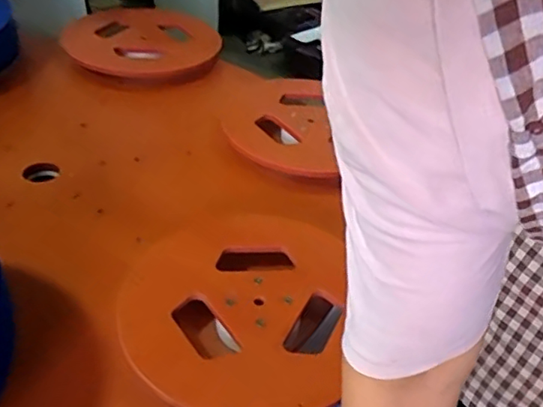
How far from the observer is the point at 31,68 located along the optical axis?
3.216 ft

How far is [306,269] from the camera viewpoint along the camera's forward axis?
0.646 m

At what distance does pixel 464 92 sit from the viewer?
0.205 meters

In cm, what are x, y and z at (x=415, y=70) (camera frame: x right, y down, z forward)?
(5.4, -4.9, 20.9)

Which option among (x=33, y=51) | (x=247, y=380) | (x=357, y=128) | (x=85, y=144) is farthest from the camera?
(x=33, y=51)

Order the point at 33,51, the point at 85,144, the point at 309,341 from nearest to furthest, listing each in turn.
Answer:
the point at 309,341, the point at 85,144, the point at 33,51

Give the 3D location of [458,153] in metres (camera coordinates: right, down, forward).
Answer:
(0.074, -0.020, 0.221)

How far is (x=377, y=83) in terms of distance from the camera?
227 mm

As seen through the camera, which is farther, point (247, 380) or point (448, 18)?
point (247, 380)

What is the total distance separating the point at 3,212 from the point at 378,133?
611 millimetres

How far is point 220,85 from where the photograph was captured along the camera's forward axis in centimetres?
98.8

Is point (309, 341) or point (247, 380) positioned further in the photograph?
point (309, 341)

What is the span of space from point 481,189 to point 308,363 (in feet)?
1.196

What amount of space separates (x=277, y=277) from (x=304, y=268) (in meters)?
0.032

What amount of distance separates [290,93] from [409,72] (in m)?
0.755

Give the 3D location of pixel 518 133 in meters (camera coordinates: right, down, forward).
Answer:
(0.092, -0.026, 0.204)

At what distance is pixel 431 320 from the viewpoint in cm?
29.1

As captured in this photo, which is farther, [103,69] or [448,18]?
[103,69]

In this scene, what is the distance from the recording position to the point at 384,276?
0.943 feet

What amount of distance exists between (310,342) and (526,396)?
232 millimetres

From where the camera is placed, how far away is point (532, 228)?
26.3 centimetres

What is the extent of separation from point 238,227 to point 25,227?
247 millimetres

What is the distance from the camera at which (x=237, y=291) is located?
62.7cm
